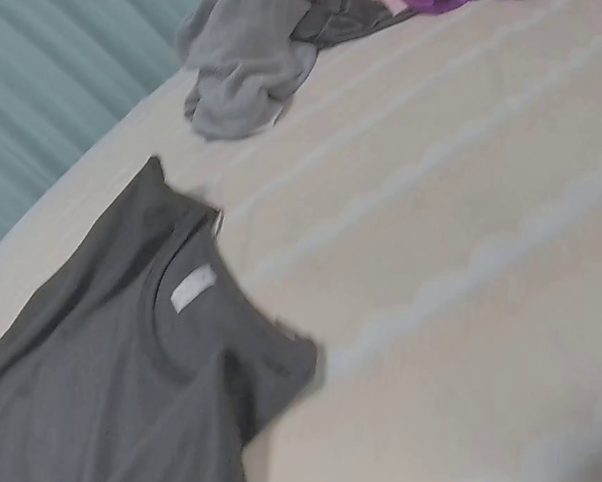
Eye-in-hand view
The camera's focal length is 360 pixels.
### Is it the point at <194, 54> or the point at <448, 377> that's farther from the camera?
the point at <194, 54>

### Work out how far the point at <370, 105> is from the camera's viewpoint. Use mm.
298 mm

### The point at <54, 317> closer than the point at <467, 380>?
no

